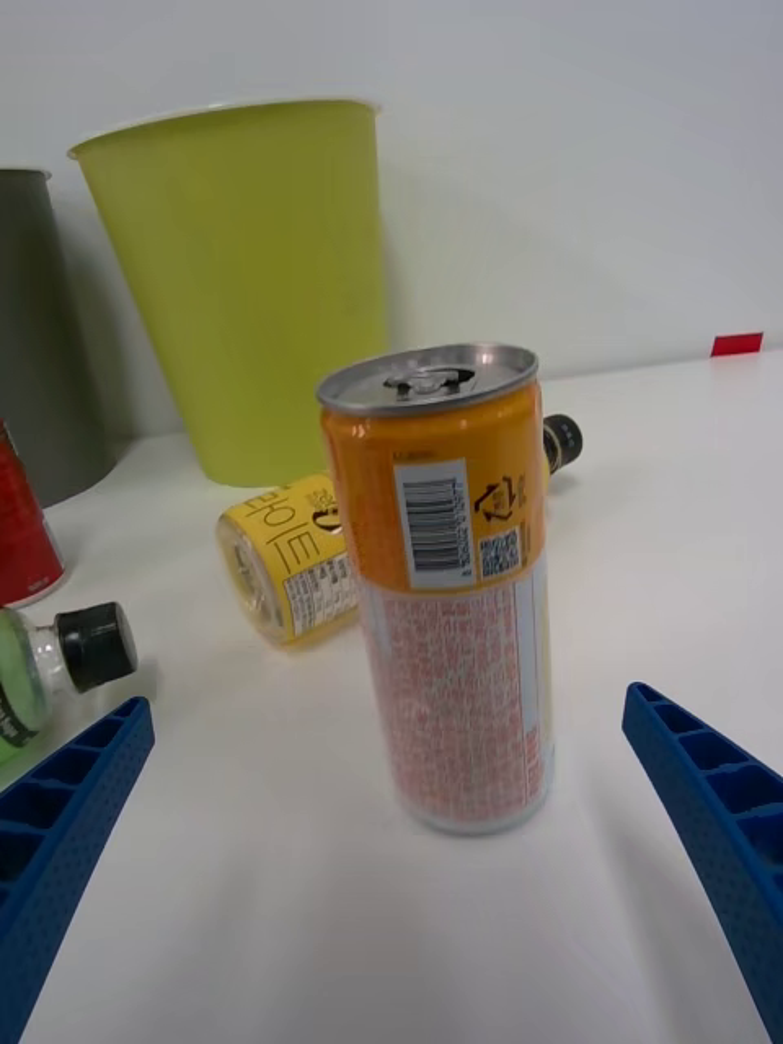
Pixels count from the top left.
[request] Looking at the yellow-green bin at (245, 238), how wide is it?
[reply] About 0.17 meters, judging by the image.
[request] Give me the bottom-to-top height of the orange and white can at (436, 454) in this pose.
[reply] Its top is 0.13 meters up.
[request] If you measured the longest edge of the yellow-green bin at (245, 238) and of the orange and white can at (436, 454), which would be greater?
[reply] The yellow-green bin wins.
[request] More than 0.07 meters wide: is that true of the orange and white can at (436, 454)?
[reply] no
